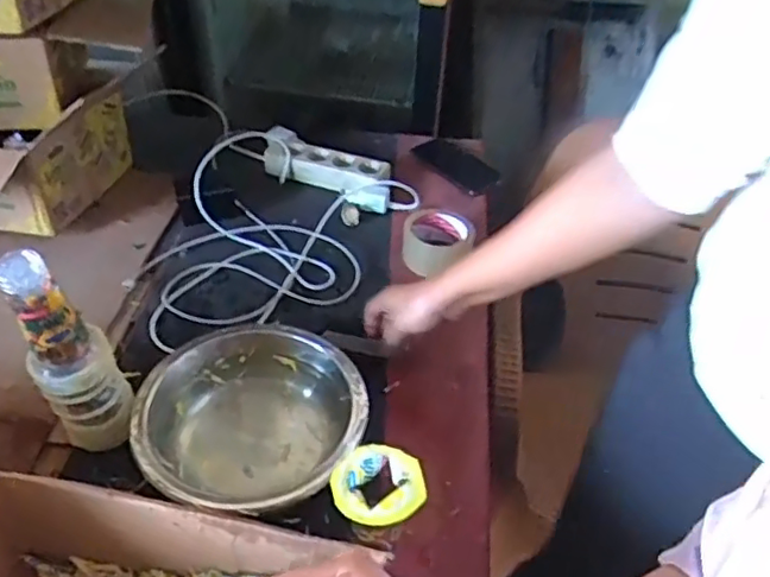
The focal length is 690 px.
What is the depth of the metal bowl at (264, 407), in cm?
69.8
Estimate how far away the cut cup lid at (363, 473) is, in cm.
57.6
